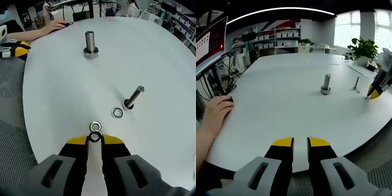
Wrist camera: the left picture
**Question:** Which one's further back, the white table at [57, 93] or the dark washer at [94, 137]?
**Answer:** the white table

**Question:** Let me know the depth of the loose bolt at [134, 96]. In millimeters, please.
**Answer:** 112 millimeters

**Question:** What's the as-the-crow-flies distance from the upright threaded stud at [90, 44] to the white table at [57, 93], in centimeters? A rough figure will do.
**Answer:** 13 centimeters

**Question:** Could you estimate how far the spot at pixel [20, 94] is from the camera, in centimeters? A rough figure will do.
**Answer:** 17 centimeters

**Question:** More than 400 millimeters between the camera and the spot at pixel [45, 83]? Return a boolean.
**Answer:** false

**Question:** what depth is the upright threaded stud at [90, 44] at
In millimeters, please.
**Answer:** 167 millimeters

